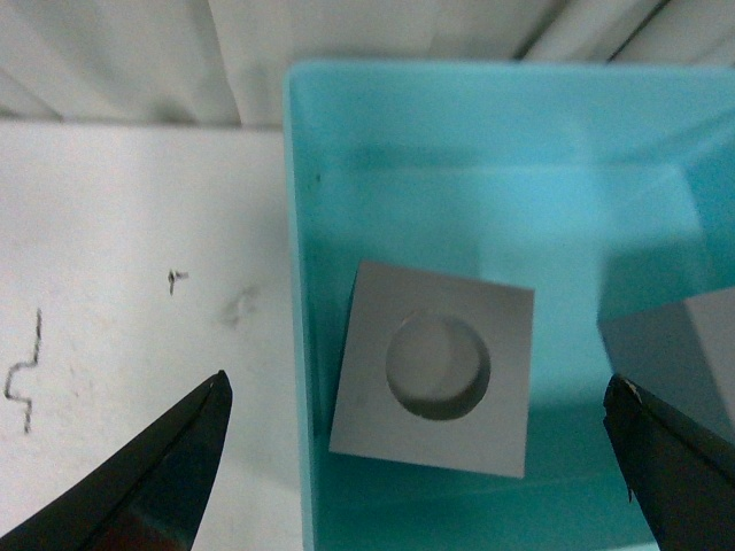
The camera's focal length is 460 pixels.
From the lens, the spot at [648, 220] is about 34.1 centimeters away.
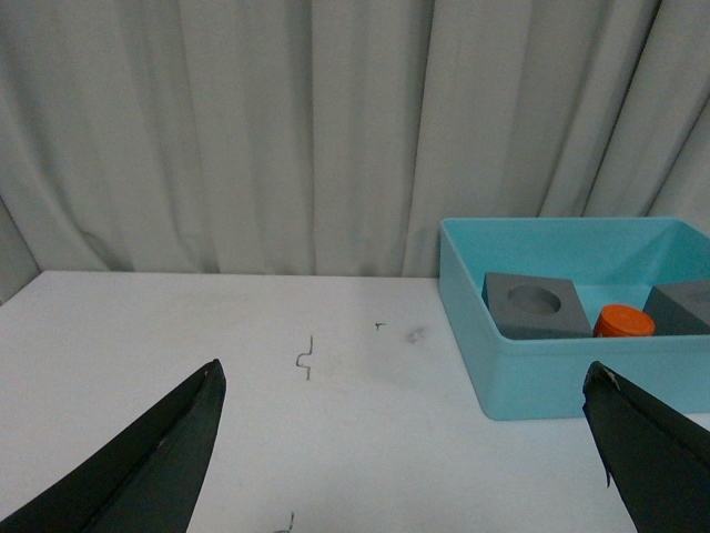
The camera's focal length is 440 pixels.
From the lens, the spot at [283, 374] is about 46.1 centimeters away.
